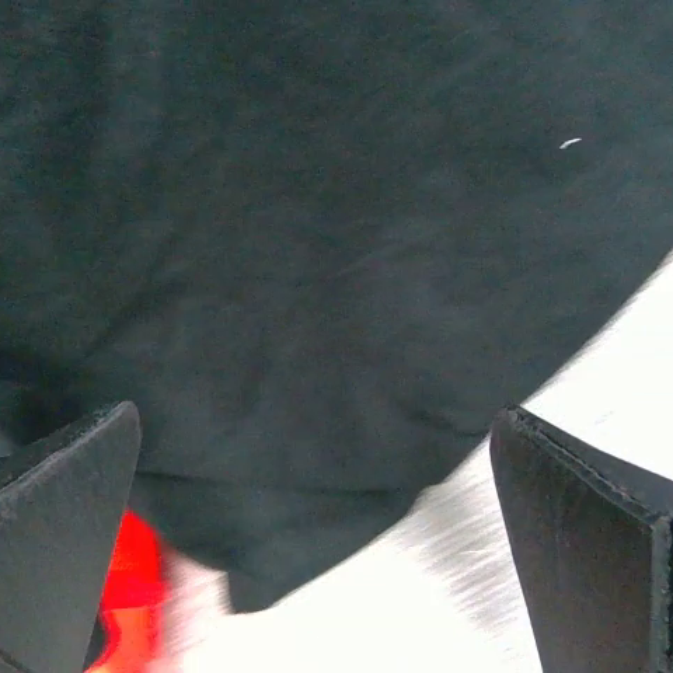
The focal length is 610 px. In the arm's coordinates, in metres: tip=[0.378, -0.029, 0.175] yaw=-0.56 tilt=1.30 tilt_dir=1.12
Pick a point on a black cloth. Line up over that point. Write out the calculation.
Black cloth: at (397, 174)
Spot straight below the gripper: (438, 504)
Offset right in the image ~ 0.021 m, ignoring height (the point only appears left of the landing spot because of the viewpoint)
Offset up in the image ~ 0.084 m
Image right, in the arm's axes = (cos(yaw), sin(yaw)) = (cos(-0.56), sin(-0.56)) = (0.847, -0.531)
Image up, in the arm's axes = (-sin(yaw), cos(yaw)) = (0.531, 0.847)
Move = offset right * image right + offset up * image up = 0.021 * (0.847, -0.531) + 0.084 * (0.531, 0.847) = (0.062, 0.060) m
New position = tip + move = (0.378, -0.029) + (0.062, 0.060) = (0.440, 0.031) m
Distance to move = sqrt(0.062**2 + 0.060**2) = 0.086 m
Lined up before the move (within 0.02 m)? 0.086 >= 0.02, so no
